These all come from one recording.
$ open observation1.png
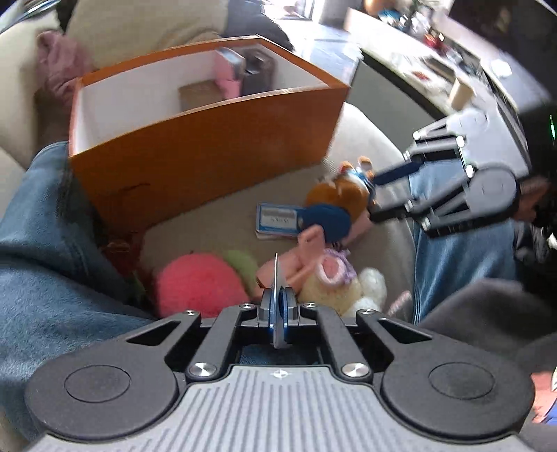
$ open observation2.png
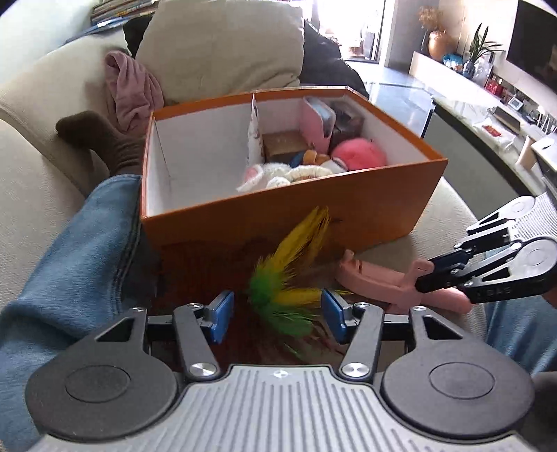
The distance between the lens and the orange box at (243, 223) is 19 centimetres.
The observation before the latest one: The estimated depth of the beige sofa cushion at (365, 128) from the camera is 44 centimetres.
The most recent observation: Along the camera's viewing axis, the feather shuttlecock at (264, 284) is 18 centimetres out.
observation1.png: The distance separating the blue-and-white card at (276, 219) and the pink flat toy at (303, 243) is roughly 6 centimetres.
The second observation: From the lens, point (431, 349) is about 6 centimetres away.
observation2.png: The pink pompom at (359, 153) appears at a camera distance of 31 centimetres.
